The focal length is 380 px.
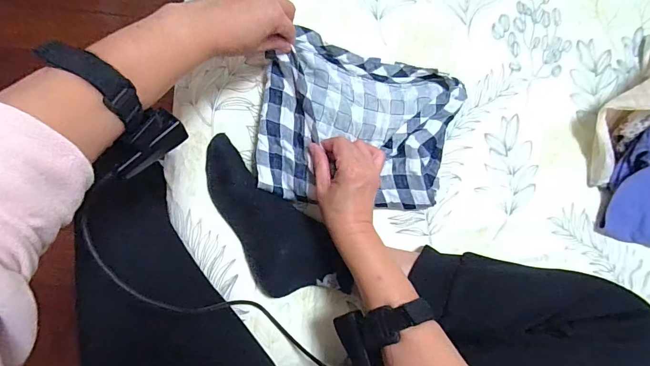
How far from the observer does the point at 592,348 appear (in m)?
0.368

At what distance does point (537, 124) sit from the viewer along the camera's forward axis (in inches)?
21.04

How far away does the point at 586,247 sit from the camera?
0.524m

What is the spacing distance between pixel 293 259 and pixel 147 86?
0.260 m

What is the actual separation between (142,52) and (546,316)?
0.455 metres

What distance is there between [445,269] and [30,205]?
40.0cm

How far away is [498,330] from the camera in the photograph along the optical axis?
400mm

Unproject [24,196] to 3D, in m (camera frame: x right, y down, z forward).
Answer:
(-0.179, 0.008, 0.224)

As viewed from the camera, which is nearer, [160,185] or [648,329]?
[648,329]

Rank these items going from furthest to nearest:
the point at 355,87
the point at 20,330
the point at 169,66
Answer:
1. the point at 355,87
2. the point at 169,66
3. the point at 20,330

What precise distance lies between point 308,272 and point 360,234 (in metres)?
0.109

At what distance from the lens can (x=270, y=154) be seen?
1.530ft

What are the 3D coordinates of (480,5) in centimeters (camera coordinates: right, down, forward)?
(22.8, -26.0, 55.2)

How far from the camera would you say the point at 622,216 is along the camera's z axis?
1.689 feet

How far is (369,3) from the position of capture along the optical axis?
0.531m

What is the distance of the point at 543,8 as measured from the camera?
0.562m

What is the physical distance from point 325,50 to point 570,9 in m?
0.388

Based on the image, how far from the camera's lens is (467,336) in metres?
0.406

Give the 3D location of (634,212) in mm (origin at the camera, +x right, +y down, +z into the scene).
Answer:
(425, 41, 517)

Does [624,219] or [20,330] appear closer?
[20,330]

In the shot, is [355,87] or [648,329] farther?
[355,87]

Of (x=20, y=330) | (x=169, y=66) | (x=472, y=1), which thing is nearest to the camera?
(x=20, y=330)

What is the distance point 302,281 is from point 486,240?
252 millimetres
